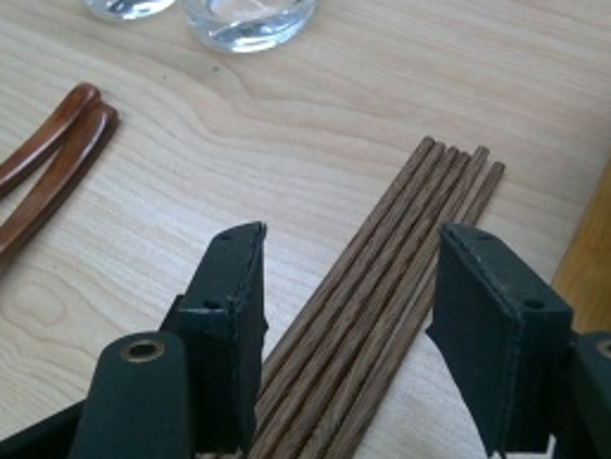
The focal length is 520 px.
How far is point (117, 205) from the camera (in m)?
0.20
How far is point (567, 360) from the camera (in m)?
0.07
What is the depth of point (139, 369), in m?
0.07
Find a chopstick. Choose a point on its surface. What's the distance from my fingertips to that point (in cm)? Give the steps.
Where the fingertips would meet: at (348, 260), depth ≈ 11.2 cm
Chopstick: at (353, 331), depth ≈ 16.3 cm
Ahead = object depth - fingertip depth = 16.3 - 11.2 = 5.1 cm
Right of the fingertips ≈ 0.6 cm
Down from the fingertips ≈ 2.5 cm
Straight-line distance = √(ahead² + right² + down²) = √(5.1² + 0.6² + 2.5²) = 5.7 cm
